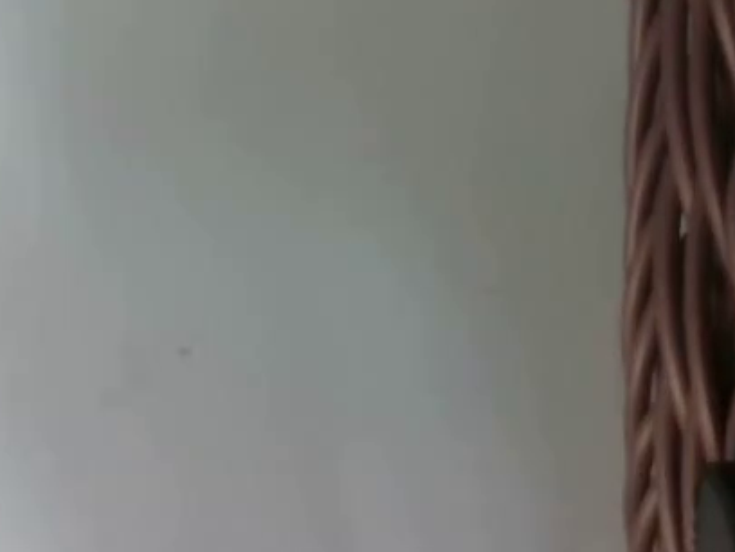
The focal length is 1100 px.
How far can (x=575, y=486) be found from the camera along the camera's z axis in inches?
8.16

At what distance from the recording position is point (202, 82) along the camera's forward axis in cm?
16.9

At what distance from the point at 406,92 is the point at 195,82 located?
0.035 metres

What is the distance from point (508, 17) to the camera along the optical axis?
0.187 metres

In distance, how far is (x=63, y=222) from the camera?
165 millimetres

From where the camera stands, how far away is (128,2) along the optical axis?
163 mm

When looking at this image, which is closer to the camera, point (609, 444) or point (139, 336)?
point (139, 336)

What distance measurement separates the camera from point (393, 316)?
188mm

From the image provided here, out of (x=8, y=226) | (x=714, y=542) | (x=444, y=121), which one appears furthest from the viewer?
(x=444, y=121)

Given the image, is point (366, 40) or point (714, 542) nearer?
point (714, 542)

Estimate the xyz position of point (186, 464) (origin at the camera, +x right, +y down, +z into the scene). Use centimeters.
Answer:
(-2.9, 3.0, 17.9)

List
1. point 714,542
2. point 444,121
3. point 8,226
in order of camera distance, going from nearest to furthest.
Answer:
point 714,542
point 8,226
point 444,121

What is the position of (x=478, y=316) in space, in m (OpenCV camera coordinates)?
(0.020, 0.007, 0.194)

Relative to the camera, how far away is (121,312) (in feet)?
0.560

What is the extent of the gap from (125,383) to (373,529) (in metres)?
0.051

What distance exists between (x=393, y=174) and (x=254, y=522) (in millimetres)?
62

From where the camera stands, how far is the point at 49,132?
16.2 cm

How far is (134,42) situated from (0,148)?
0.081 feet

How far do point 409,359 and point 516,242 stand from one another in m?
0.028

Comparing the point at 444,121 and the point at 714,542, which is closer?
the point at 714,542

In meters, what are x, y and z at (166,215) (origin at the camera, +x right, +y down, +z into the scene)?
(-0.031, -0.009, 0.171)

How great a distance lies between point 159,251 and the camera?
17.1 centimetres

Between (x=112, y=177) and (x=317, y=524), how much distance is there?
2.68 inches
